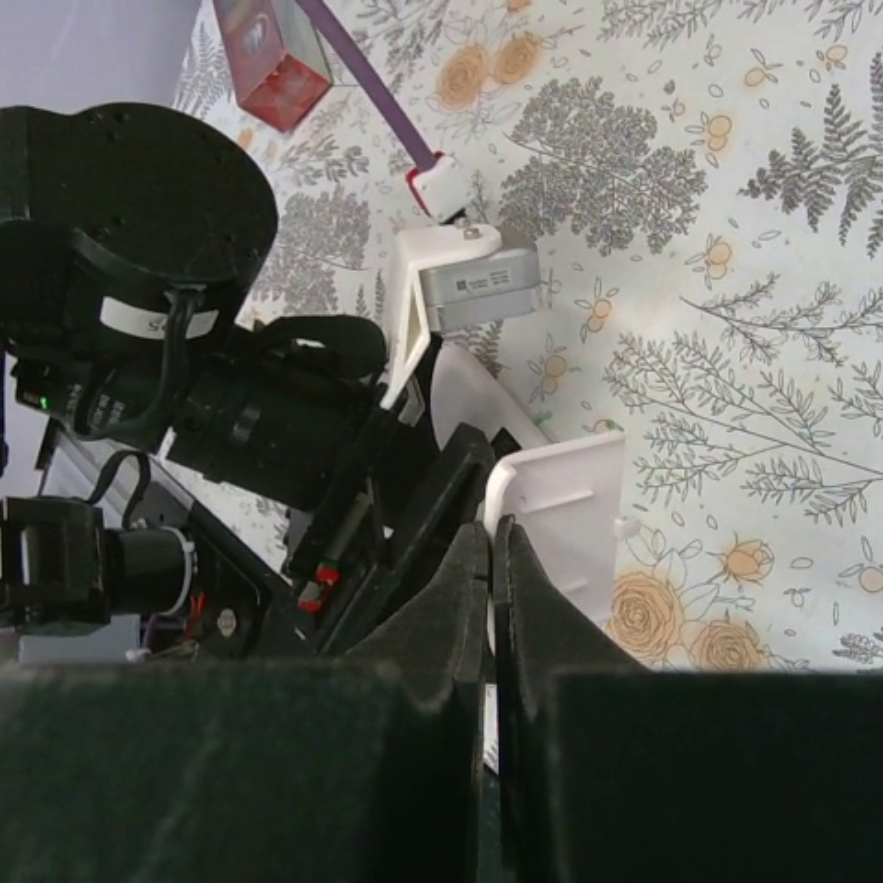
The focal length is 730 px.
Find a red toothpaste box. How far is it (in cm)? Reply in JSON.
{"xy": [282, 74], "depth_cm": 48.7}
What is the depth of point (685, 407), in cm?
31.8
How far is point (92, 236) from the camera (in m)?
0.17
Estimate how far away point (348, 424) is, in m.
0.26
